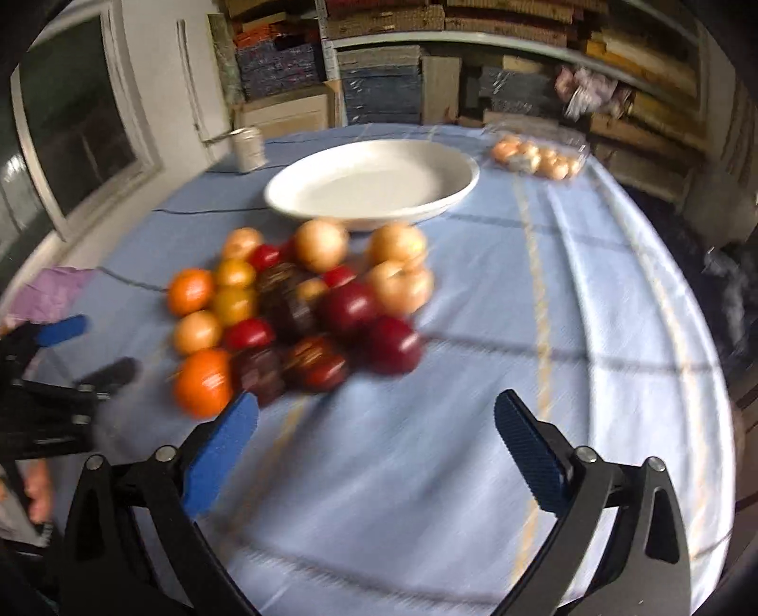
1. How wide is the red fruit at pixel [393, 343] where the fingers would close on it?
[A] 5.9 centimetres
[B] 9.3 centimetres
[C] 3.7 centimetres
C
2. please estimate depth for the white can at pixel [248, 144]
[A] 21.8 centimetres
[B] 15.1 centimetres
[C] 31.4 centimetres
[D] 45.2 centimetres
D
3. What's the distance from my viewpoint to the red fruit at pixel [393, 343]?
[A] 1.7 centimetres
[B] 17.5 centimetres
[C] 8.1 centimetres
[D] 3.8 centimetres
B
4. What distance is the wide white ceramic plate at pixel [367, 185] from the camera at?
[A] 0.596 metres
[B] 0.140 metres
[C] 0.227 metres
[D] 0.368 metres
D
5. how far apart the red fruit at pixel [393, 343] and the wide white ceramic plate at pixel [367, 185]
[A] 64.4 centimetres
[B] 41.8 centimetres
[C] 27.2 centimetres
C
